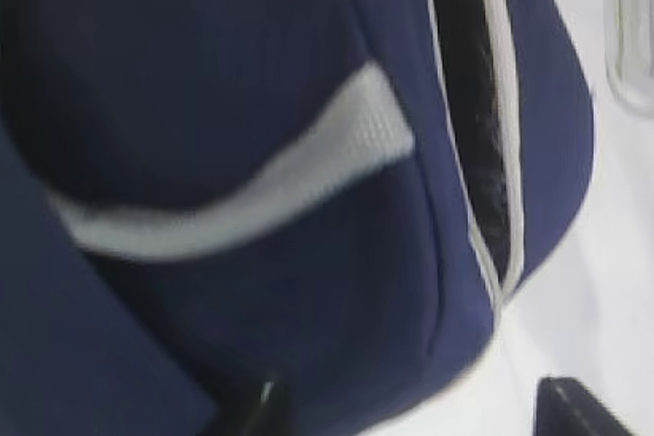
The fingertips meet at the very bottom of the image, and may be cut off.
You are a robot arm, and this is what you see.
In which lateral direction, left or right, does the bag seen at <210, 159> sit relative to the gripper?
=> left
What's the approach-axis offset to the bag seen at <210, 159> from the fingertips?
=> That'd be 7.4 cm.
